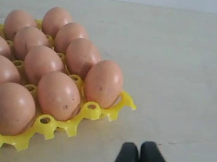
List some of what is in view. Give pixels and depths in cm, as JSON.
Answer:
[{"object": "tray", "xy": [94, 112], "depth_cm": 30.7}, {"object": "eggs", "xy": [59, 93], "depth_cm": 29.8}]

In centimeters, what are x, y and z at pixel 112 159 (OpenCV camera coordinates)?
(0.4, 8.3, 32.0)

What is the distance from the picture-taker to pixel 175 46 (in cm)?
52.3

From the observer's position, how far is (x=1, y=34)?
0.413 m

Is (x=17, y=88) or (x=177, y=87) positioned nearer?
(x=17, y=88)

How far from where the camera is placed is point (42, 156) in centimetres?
31.8

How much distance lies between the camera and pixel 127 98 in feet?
1.083

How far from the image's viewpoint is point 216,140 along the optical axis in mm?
351

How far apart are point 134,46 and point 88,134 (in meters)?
0.214

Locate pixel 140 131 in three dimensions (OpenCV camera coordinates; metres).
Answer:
(0.037, 0.059, 0.355)

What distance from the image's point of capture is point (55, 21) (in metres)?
0.424

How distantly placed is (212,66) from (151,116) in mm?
171

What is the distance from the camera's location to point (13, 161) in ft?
1.021

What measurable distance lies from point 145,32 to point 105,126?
0.255 meters

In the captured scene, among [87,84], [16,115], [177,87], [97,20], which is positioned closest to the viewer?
[16,115]

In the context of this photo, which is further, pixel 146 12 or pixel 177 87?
pixel 146 12

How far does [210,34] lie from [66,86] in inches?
14.66

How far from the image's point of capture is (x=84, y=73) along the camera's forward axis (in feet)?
1.190
